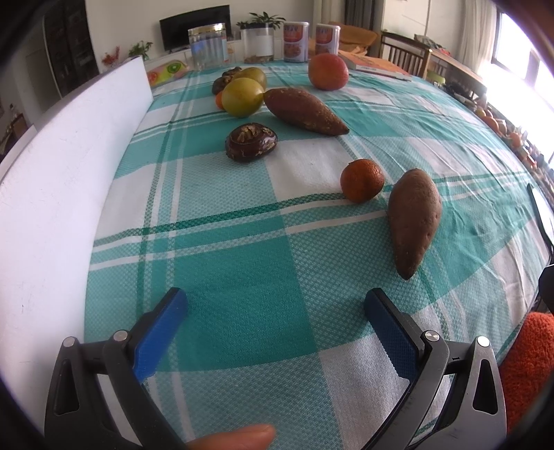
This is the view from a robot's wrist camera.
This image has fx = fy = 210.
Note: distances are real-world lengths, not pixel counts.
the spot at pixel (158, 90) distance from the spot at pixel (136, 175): 32.0 cm.
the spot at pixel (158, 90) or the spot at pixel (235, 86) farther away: The spot at pixel (158, 90).
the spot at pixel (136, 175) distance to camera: 17.4 cm.
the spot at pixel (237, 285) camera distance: 11.6 cm.
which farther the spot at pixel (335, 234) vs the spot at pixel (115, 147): The spot at pixel (115, 147).
